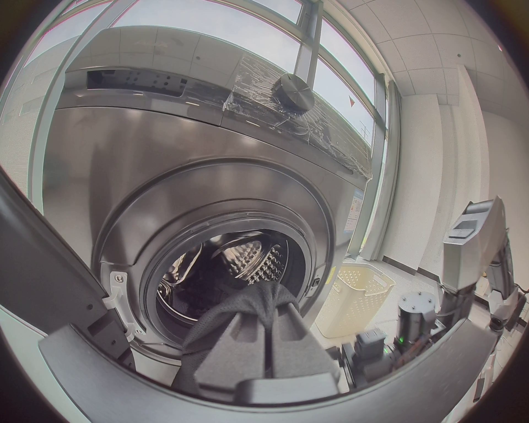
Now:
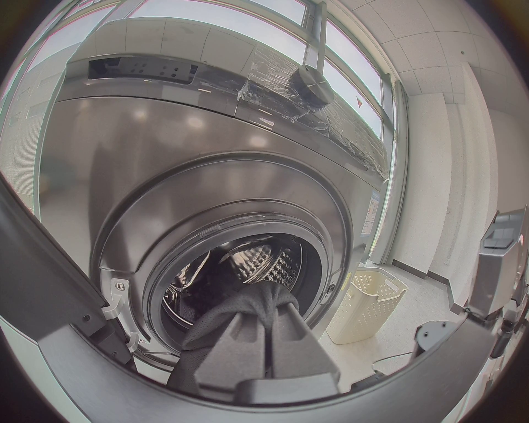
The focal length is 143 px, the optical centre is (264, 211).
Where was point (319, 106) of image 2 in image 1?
[299, 112]
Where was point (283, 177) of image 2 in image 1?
[266, 179]
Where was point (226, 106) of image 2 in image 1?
[212, 116]
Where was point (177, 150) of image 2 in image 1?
[170, 156]
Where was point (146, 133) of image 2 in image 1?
[141, 141]
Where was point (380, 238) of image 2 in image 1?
[369, 235]
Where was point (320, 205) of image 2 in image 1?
[301, 204]
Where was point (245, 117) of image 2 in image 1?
[230, 126]
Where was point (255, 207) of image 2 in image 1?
[240, 206]
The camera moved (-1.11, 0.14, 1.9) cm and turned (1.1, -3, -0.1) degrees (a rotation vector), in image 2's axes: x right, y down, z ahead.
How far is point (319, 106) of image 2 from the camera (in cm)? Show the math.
In image 1: (299, 112)
Lens distortion: too large to triangulate
Estimated depth ~ 14.6 cm
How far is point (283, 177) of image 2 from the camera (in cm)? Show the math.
In image 1: (266, 179)
Lens distortion: small
Without the rotation = (266, 179) rotated by (-1.1, 3, 0.1) degrees = (274, 182)
Shift in x = 274 - 283 = -9 px, too small to triangulate
Estimated depth ~ 16.6 cm
